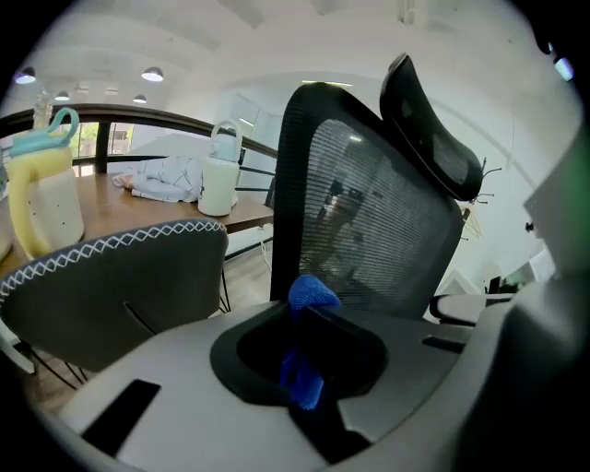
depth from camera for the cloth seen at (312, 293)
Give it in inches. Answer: 3.9 inches
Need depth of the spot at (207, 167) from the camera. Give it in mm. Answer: 261 millimeters
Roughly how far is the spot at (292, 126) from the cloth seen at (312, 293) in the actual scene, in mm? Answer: 152 millimeters
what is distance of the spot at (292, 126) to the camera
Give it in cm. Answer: 11.8 centimeters
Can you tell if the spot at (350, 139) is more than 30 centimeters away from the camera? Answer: no
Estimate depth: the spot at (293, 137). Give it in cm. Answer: 12.1 centimeters
